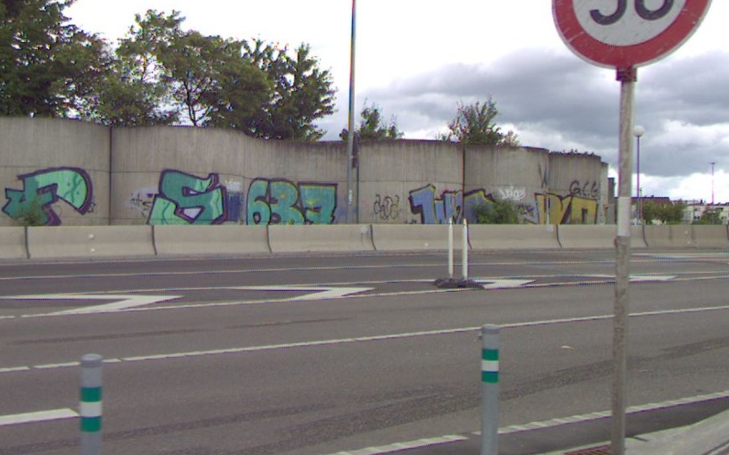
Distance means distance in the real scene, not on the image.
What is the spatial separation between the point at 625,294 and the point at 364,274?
4.74 meters

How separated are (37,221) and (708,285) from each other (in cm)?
1489

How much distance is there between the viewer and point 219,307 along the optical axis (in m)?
12.2

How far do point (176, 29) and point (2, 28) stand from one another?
5856 mm

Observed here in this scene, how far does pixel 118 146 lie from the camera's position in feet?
93.2

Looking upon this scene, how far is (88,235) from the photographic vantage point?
2215cm

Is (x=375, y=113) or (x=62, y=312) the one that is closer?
(x=62, y=312)

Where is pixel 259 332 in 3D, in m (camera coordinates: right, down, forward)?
(-1.21, 1.15, 10.01)

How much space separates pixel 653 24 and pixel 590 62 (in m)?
0.26

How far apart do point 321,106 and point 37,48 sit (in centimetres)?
1412

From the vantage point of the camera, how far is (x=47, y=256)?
810 inches

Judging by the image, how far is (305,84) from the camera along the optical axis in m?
38.0

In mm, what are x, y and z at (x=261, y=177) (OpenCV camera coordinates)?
(-3938, -1792, 33179)

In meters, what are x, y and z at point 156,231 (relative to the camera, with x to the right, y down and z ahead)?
(-5.64, 0.11, 23.36)

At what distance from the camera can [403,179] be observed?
110ft

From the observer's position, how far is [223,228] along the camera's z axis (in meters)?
24.5

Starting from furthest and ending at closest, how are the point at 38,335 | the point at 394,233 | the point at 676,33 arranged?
1. the point at 394,233
2. the point at 38,335
3. the point at 676,33

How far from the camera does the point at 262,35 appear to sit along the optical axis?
38884mm

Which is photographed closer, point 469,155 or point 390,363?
point 390,363

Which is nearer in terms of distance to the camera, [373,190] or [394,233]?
[394,233]

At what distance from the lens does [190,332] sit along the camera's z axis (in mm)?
9851

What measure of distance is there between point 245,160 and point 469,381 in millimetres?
25152

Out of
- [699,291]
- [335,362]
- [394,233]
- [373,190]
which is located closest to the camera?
[335,362]
